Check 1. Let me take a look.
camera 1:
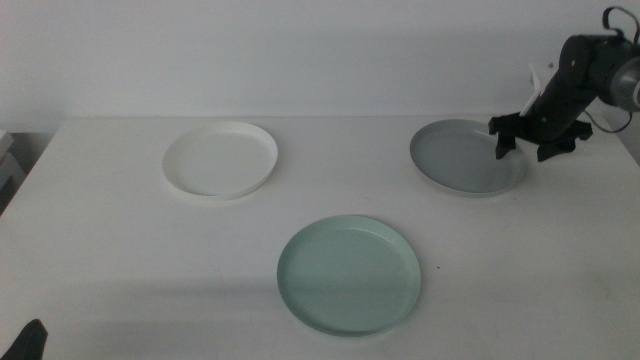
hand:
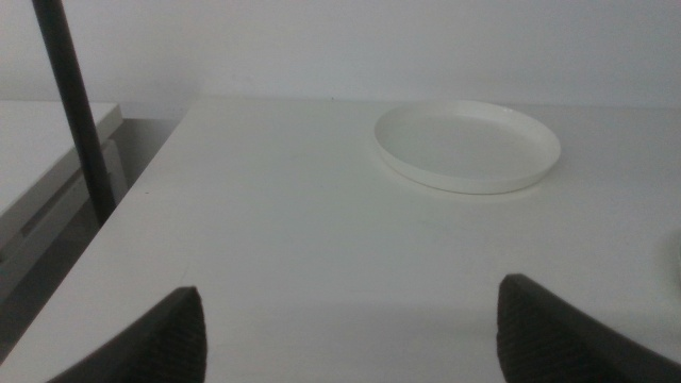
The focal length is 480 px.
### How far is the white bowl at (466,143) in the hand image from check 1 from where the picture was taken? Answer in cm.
51.8 cm

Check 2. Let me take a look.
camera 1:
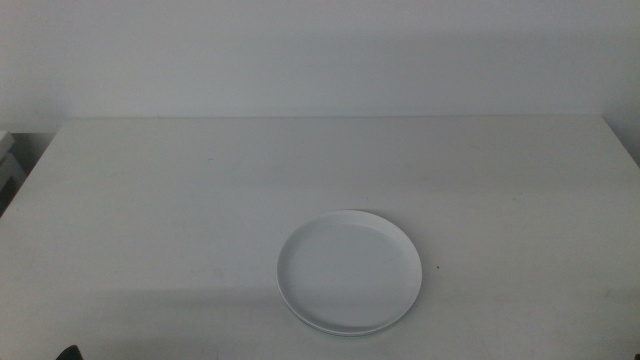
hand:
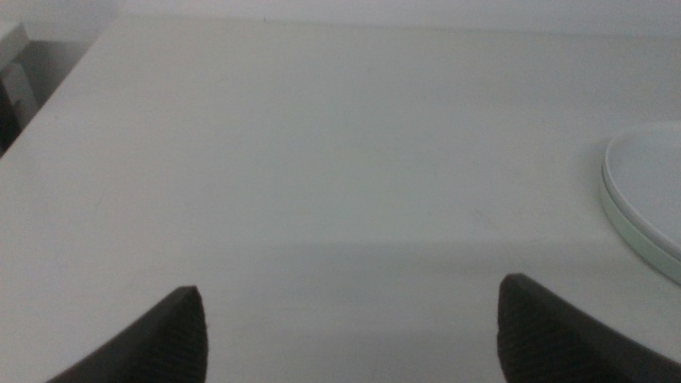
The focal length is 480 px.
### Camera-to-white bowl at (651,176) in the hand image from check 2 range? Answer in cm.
37.7 cm

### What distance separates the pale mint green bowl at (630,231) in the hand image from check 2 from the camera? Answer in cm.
30.8 cm

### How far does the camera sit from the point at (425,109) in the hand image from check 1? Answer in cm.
57.5 cm

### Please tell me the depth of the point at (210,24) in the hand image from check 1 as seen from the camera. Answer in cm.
58.2 cm

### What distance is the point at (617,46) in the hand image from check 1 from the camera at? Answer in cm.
56.8 cm

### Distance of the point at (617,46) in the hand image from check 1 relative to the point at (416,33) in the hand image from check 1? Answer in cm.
23.6 cm

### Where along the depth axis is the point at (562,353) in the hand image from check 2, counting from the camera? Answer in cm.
8.9 cm

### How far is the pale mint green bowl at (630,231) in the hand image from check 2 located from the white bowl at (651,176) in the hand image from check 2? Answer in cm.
9.7 cm

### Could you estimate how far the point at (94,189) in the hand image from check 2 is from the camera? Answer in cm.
33.7 cm

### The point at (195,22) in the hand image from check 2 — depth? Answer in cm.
58.3 cm

